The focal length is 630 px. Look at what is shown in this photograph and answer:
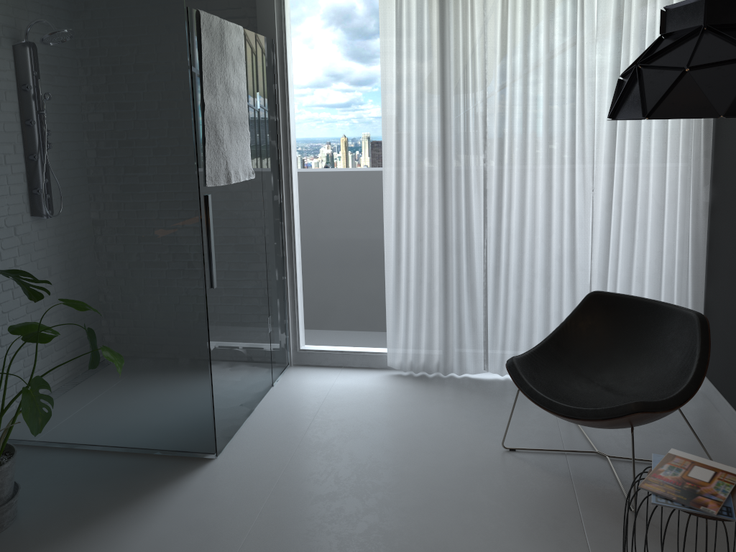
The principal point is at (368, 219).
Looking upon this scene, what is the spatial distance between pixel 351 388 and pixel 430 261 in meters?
0.90

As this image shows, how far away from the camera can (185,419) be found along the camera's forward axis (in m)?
3.06

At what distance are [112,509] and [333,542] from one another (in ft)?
3.19

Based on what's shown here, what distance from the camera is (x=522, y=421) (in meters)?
3.35

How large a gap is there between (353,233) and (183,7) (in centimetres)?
181

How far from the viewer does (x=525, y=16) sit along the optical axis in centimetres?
354

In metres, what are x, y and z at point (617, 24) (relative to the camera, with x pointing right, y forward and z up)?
(1.36, 3.46, 1.06)

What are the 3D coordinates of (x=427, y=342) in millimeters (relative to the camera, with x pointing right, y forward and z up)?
(371, 3971, -770)

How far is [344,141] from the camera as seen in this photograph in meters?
3.99

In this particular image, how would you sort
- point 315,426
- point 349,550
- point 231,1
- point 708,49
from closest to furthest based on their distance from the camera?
point 708,49 → point 349,550 → point 315,426 → point 231,1

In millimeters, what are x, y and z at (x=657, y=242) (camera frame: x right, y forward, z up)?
(1647, 3615, -132)

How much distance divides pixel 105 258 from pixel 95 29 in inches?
41.2

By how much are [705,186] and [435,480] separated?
2197 mm

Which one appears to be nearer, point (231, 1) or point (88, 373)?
point (88, 373)

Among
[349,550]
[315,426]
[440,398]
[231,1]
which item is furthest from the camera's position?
[231,1]

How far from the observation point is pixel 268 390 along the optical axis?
381 centimetres

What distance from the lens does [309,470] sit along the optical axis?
9.62ft

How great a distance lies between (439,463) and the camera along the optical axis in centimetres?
296

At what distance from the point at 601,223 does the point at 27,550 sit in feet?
10.5

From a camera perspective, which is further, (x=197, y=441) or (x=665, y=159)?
(x=665, y=159)

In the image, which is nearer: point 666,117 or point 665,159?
point 666,117

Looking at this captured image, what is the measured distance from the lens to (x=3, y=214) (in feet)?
10.1

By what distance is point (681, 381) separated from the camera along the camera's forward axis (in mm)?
2743
